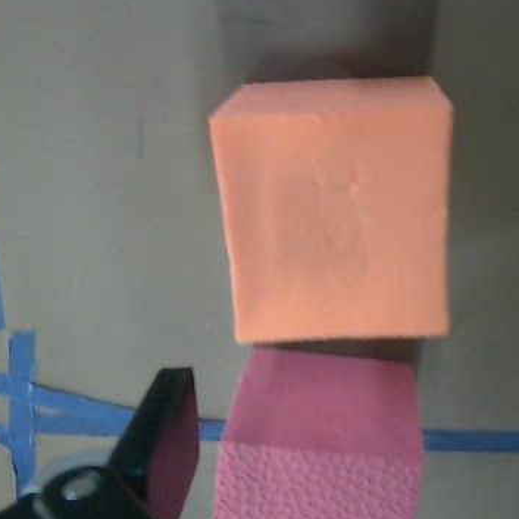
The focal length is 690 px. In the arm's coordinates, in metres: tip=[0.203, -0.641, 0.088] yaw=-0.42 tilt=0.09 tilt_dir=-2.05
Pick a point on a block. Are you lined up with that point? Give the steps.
Block: pixel (333, 166)
Where the gripper would land: (392, 324)
Error right in the picture ~ -0.016 m
Error up in the picture ~ 0.045 m
Picture right, in the arm's axes = (cos(yaw), sin(yaw)) = (cos(-0.42), sin(-0.42)) = (0.913, -0.408)
Picture up, in the arm's axes = (-sin(yaw), cos(yaw)) = (0.408, 0.913)
Move = error right * picture right + error up * picture up = -0.016 * (0.913, -0.408) + 0.045 * (0.408, 0.913) = (0.004, 0.048) m
Target = tip + move = (0.203, -0.641) + (0.004, 0.048) = (0.207, -0.593) m
Length of the move = sqrt(0.004**2 + 0.048**2) = 0.048 m
Lined up (within 0.02 m)? 0.048 >= 0.02, so no
